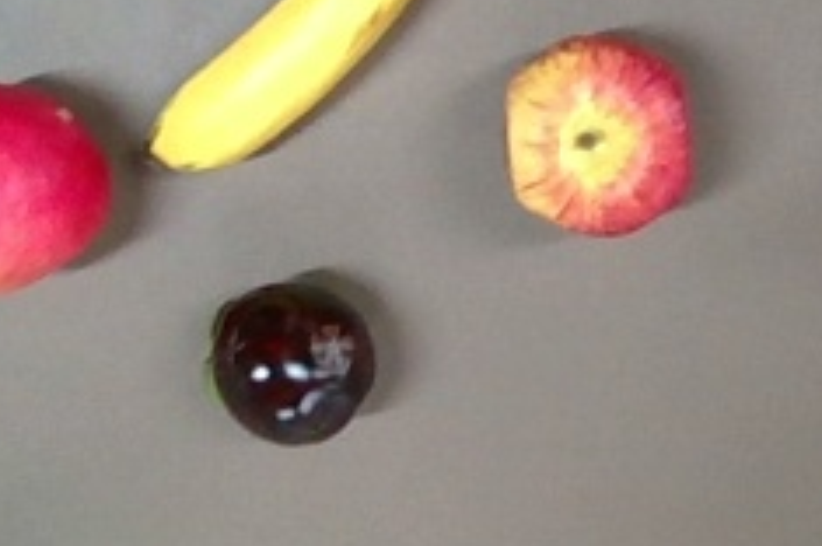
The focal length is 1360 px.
The physical width of the apple seen at (596, 110) comes out to 62 mm.
From where the picture was taken, the apple seen at (596, 110) is about 457 mm away.
The banana sits 482 mm from the camera.
